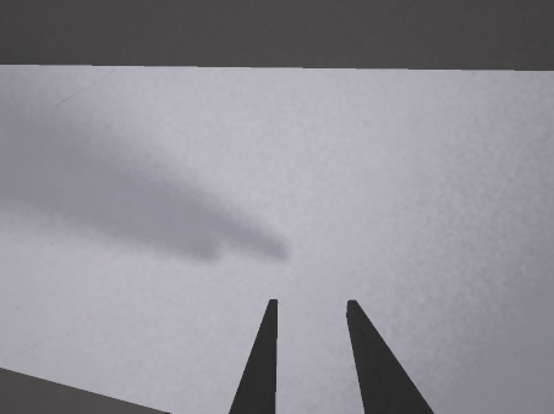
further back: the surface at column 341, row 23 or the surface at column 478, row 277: the surface at column 478, row 277
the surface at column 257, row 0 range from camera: 154 mm
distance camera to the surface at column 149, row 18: 156 mm
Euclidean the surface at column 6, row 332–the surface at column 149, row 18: 186 mm
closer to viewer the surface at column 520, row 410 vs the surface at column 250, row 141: the surface at column 250, row 141
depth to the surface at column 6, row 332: 211 mm
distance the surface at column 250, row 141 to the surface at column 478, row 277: 145 mm
